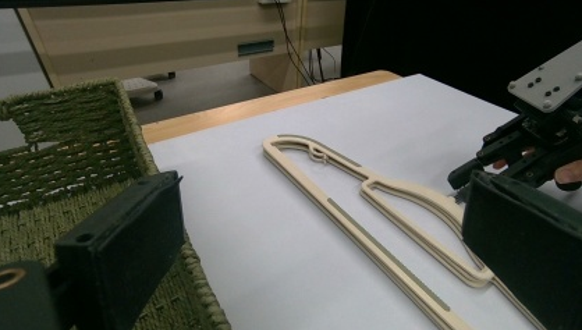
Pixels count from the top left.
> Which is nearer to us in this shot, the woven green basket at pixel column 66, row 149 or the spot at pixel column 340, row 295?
the spot at pixel column 340, row 295
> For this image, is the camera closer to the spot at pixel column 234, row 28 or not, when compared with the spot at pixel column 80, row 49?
No
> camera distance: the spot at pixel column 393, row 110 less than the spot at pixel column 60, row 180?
No
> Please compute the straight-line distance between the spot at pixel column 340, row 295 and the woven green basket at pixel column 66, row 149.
Somewhere around 30.4 cm.
